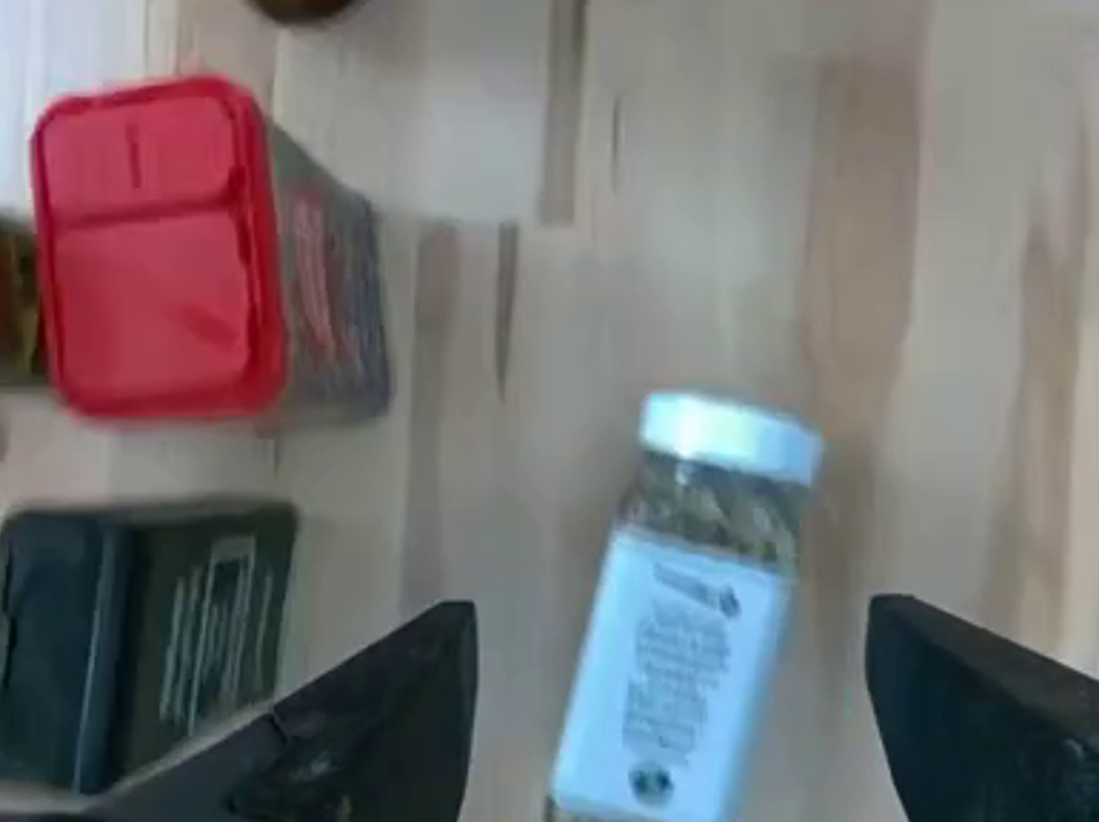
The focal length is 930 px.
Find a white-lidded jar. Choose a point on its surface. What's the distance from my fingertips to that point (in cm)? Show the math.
Where the fingertips would meet: at (662, 645), depth ≈ 11.0 cm
White-lidded jar: at (695, 586), depth ≈ 20.5 cm
Ahead = object depth − fingertip depth = 20.5 − 11.0 = 9.5 cm
Right of the fingertips ≈ 1.6 cm
Down from the fingertips ≈ 0.4 cm
Distance = √(ahead² + right² + down²) = √(9.5² + 1.6² + 0.4²) = 9.6 cm
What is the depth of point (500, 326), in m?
0.254
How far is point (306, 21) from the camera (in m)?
0.255
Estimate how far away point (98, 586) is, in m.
0.180
